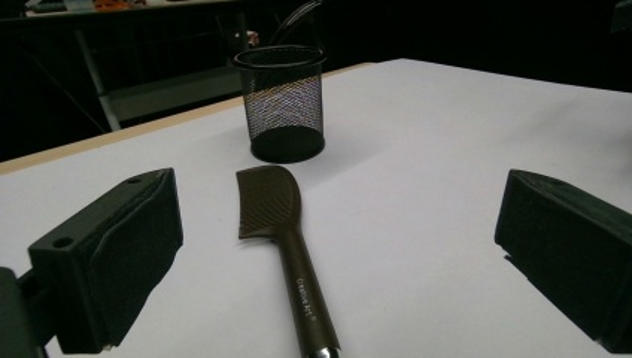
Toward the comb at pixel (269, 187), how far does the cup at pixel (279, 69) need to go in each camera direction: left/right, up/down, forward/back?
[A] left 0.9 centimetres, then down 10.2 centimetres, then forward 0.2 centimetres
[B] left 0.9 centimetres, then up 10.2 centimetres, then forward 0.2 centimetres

A

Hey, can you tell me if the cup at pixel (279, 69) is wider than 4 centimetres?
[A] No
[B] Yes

B

